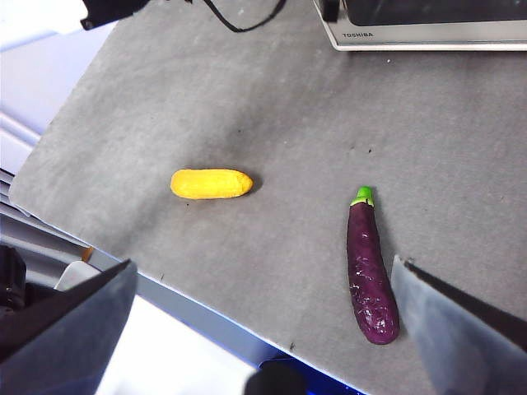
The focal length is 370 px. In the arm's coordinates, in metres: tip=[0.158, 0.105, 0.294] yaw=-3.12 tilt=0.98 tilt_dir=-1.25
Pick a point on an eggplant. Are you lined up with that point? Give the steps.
Eggplant: pixel (371, 266)
Going straight down, the gripper lands at: (392, 374)
Gap right in the image ≈ 0.002 m
Gap up in the image ≈ 0.091 m
Image right, in the arm's axes = (cos(yaw), sin(yaw)) = (cos(-3.12), sin(-3.12)) = (-1.000, -0.022)
Image up, in the arm's axes = (-sin(yaw), cos(yaw)) = (0.022, -1.000)
Move = gap right · image right + gap up · image up = 0.002 · (-1.000, -0.022) + 0.091 · (0.022, -1.000) = (0.000, -0.091) m
Target = tip + move = (0.158, 0.105) + (0.000, -0.091) = (0.158, 0.014) m
Distance to move = √(0.000² + (-0.091)²) = 0.091 m
Lined up (within 0.02 m)? 0.091 ≥ 0.02, so no
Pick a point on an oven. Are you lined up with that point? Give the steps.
Oven: pixel (425, 23)
Going straight down, the gripper lands at: (392, 374)
Gap right in the image ≈ 0.104 m
Gap up in the image ≈ 0.347 m
Image right, in the arm's axes = (cos(yaw), sin(yaw)) = (cos(-3.12), sin(-3.12)) = (-1.000, -0.022)
Image up, in the arm's axes = (-sin(yaw), cos(yaw)) = (0.022, -1.000)
Move = gap right · image right + gap up · image up = 0.104 · (-1.000, -0.022) + 0.347 · (0.022, -1.000) = (-0.096, -0.349) m
Target = tip + move = (0.158, 0.105) + (-0.096, -0.349) = (0.062, -0.244) m
Distance to move = √((-0.096)² + (-0.349)²) = 0.362 m
Lined up (within 0.02 m)? 0.362 ≥ 0.02, so no
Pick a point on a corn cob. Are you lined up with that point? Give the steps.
Corn cob: pixel (211, 183)
Going straight down, the gripper lands at: (392, 374)
Gap right in the image ≈ -0.193 m
Gap up in the image ≈ 0.235 m
Image right, in the arm's axes = (cos(yaw), sin(yaw)) = (cos(-3.12), sin(-3.12)) = (-1.000, -0.022)
Image up, in the arm's axes = (-sin(yaw), cos(yaw)) = (0.022, -1.000)
Move = gap right · image right + gap up · image up = -0.193 · (-1.000, -0.022) + 0.235 · (0.022, -1.000) = (0.198, -0.231) m
Target = tip + move = (0.158, 0.105) + (0.198, -0.231) = (0.356, -0.126) m
Distance to move = √(0.198² + (-0.231)²) = 0.304 m
Lined up (within 0.02 m)? 0.304 ≥ 0.02, so no
